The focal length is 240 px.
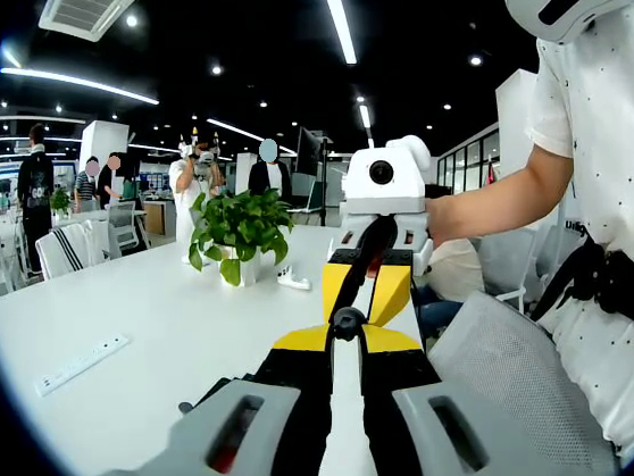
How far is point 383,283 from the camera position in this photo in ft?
0.484

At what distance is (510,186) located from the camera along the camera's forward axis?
24.6cm

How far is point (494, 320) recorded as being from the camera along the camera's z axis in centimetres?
27.6

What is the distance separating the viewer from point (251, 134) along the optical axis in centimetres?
511.1

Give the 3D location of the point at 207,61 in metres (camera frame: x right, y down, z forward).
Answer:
(-1.595, -2.365, 2.388)

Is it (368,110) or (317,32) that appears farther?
(368,110)

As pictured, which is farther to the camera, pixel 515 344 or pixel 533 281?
pixel 533 281

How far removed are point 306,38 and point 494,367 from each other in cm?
307.3

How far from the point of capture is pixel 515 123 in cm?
156.1

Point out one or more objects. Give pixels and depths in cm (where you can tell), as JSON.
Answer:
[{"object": "ceiling strips", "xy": [331, 3]}, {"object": "rubber stopper", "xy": [345, 323], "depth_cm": 12.3}]

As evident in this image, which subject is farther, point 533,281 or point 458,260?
point 533,281

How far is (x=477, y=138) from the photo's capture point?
11.345 ft

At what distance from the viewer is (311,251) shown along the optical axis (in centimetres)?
117.2

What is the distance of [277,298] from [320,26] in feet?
8.729

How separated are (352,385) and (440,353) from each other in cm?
17.5

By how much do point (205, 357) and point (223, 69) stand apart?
366.9 centimetres

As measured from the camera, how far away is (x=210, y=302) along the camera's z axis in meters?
0.602

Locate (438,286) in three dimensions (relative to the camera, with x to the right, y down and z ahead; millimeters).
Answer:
(603, 255, 1084)
